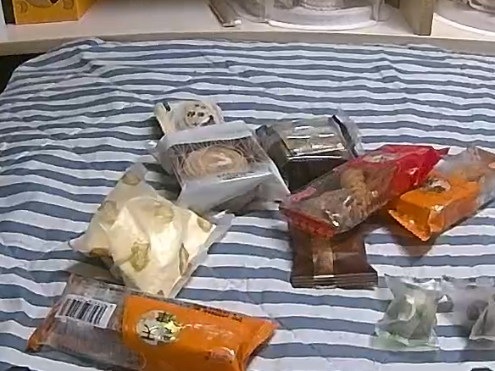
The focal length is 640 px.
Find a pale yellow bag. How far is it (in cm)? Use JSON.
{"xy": [150, 240], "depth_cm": 39.4}
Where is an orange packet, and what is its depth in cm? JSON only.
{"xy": [159, 338], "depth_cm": 33.0}
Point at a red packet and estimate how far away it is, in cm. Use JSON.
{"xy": [357, 189], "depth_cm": 42.9}
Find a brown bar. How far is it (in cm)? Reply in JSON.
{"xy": [327, 260], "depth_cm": 40.9}
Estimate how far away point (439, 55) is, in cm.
67.2
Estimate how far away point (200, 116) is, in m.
0.51
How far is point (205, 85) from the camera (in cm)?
60.1
